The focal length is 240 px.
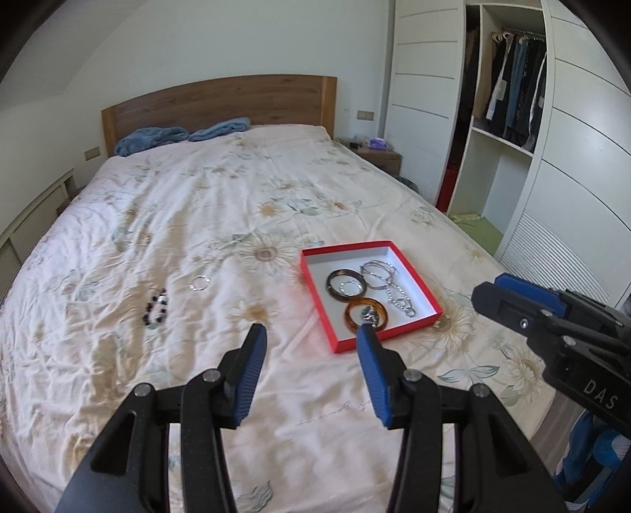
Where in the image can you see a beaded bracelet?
[154, 301]

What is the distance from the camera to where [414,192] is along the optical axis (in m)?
0.974

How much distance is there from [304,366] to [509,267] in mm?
1332

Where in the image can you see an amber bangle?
[364,313]

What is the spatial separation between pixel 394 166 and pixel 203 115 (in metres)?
1.545

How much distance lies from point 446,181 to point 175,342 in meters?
1.767

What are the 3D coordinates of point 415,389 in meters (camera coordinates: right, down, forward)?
(0.037, 0.044, 0.072)

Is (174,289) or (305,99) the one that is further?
(305,99)

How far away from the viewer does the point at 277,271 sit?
0.472 metres

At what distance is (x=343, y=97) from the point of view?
1667 millimetres

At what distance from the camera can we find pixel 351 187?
2.707 feet

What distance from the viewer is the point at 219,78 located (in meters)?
1.257

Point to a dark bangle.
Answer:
(344, 285)

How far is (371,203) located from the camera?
2.373 feet

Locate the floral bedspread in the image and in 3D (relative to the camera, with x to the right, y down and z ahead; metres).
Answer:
(221, 205), at (-0.273, -0.179, 0.674)

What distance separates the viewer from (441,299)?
0.431m

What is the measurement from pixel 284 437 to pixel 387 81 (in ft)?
7.778

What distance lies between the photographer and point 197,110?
1346mm

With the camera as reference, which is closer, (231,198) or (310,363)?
(310,363)

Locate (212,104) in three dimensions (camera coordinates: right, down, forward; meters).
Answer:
(-0.719, -1.162, 1.360)

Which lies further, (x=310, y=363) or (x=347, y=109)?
(x=347, y=109)
